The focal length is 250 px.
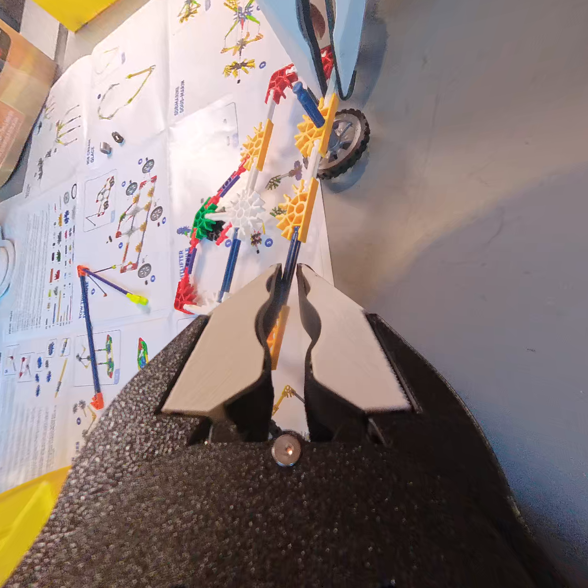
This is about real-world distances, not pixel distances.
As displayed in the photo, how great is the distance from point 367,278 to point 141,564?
14.6cm

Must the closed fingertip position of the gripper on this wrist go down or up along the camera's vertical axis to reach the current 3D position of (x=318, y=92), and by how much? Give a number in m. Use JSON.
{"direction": "up", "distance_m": 0.111}

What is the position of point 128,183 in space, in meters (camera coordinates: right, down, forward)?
(-0.179, -0.119, 0.266)

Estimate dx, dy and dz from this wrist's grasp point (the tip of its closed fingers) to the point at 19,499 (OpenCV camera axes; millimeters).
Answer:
(-184, 152, 12)

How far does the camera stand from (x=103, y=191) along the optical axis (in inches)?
11.13

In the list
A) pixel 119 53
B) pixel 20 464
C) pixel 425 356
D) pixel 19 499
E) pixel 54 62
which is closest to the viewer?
pixel 425 356

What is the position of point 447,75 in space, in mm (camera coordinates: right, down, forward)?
(95, -135, 152)

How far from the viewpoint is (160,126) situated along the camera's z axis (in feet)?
0.844

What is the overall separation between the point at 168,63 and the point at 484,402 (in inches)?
15.95

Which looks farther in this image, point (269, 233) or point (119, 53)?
point (119, 53)

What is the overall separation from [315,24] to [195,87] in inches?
5.26

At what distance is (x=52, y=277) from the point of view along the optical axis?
0.981 feet

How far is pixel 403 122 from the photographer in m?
0.160

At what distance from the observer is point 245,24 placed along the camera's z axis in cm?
22.7

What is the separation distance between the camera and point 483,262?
0.133 m

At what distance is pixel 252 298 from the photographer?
0.106 m

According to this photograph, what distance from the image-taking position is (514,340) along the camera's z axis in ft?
0.404

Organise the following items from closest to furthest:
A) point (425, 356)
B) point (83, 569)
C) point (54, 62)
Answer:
point (83, 569) < point (425, 356) < point (54, 62)

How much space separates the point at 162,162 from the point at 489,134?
0.270m

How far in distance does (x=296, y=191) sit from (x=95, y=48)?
1.378ft

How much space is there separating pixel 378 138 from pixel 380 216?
2.18 inches

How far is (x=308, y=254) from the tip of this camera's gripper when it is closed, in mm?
27

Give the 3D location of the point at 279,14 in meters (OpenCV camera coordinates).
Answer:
(-0.008, -0.148, 0.131)

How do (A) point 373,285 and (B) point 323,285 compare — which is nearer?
(B) point 323,285

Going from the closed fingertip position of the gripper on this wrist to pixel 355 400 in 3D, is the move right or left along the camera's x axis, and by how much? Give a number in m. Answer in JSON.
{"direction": "right", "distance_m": 0.016}

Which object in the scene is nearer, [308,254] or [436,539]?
[436,539]

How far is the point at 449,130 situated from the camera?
0.148m
